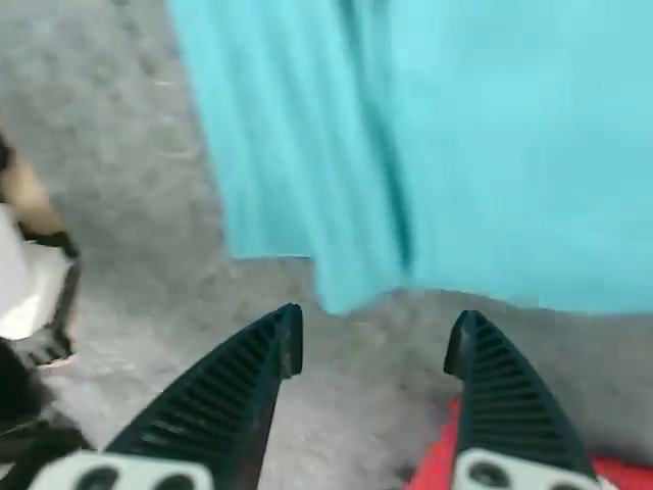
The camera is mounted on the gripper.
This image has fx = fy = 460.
| direct distance the surface at (576,203)–the surface at (358,80) | 0.079 metres. |
| farthest of the surface at (576,203) and the surface at (53,407) | The surface at (53,407). |
| the surface at (127,309) depth value | 0.221 metres. |
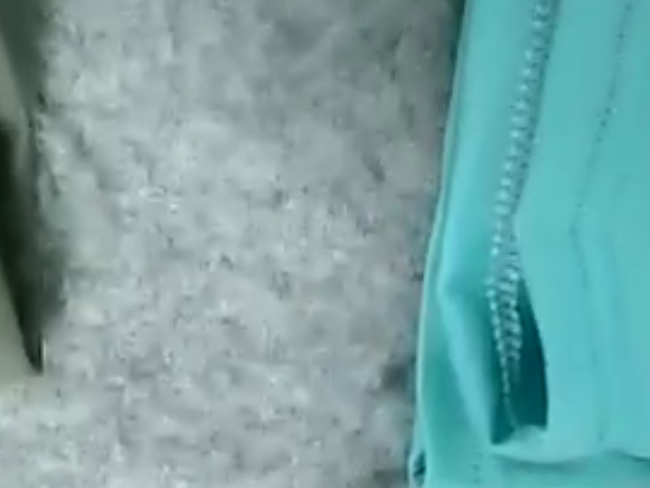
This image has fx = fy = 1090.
| direct distance the surface at (249,34)–the surface at (54,246) | 0.047 metres. |
| the surface at (54,246) depth value | 0.179 metres. |
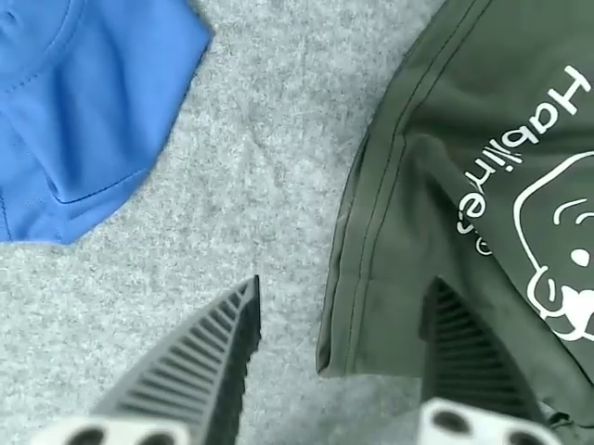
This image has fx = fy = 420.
| direct distance the surface at (272,158)–the blue shirt near (65,102) | 0.087 metres. |
| the surface at (250,101) depth value | 0.187 metres. |
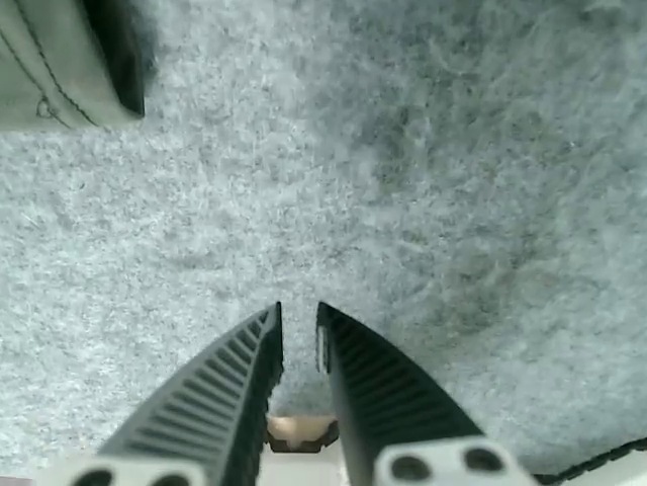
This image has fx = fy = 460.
| direct distance the surface at (333,224)–the olive shirt near (51,61) | 0.089 metres. |
| the olive shirt near (51,61) depth value | 0.101 metres. |
